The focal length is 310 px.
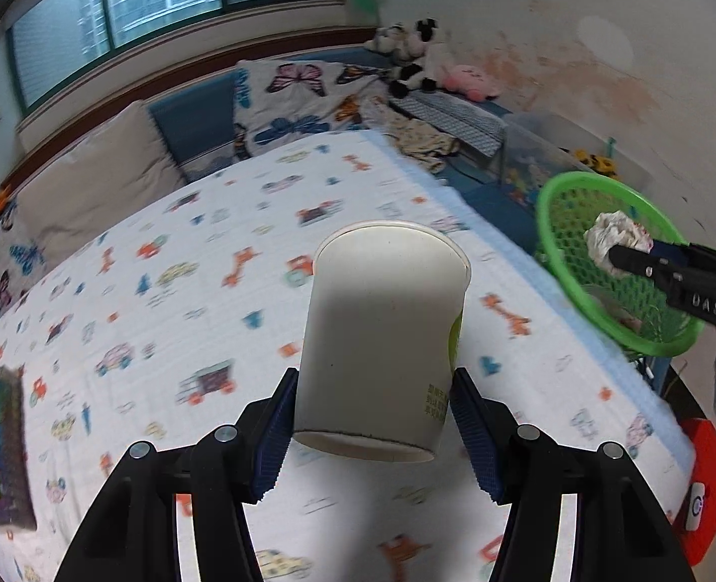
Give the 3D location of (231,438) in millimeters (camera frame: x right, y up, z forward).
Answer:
(-36, -40, 74)

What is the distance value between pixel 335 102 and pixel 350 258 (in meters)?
1.069

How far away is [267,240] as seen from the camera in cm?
31.5

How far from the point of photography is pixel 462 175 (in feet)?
3.018

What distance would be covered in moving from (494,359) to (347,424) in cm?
17.8

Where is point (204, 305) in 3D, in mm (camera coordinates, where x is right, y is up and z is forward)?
(-144, -13, 265)

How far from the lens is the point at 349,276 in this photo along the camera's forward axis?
11.4 centimetres

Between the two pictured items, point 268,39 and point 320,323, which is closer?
point 320,323

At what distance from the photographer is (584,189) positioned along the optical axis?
13.02 inches

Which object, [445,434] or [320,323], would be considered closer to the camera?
[320,323]

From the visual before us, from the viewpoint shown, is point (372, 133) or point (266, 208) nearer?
point (266, 208)

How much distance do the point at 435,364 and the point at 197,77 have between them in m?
1.444

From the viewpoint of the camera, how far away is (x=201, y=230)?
1.096 ft

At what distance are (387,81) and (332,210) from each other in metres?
1.042

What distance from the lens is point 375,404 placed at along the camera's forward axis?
0.086 metres

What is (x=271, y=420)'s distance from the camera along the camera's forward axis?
0.085m

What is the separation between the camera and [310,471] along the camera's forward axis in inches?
7.00

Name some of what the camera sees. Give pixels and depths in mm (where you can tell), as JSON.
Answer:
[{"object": "cartoon-print bedsheet", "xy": [183, 306], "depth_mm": 265}, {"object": "white paper cup", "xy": [383, 334], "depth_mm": 98}, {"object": "green mesh basket", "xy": [566, 265]}]
